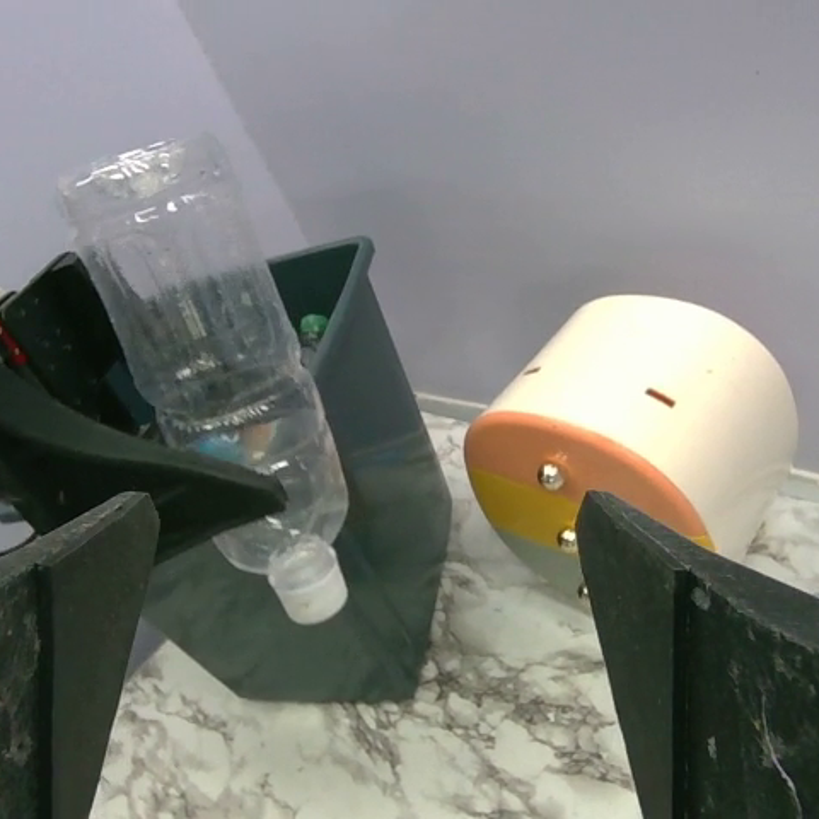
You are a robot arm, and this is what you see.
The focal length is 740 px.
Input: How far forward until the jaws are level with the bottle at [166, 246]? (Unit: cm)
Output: Counting only the direction the gripper points, the bottle at [166, 246] is ahead of the jaw tips by 13.1 centimeters.
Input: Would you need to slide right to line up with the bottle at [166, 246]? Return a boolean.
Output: False
